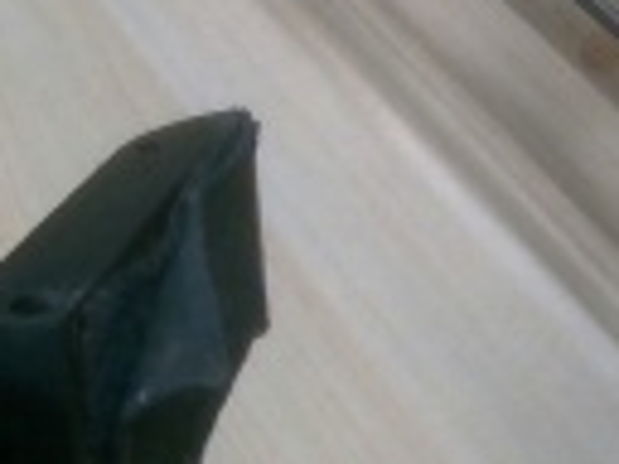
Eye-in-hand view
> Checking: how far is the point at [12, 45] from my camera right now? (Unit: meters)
Approximately 0.219 m.
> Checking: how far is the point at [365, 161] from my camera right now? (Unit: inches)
Approximately 7.5 in.
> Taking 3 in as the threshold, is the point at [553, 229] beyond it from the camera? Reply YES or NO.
YES.
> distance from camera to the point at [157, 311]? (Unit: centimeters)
Approximately 7.9 cm.
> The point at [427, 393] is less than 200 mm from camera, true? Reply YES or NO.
YES.
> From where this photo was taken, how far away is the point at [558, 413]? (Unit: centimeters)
Approximately 16.5 cm.
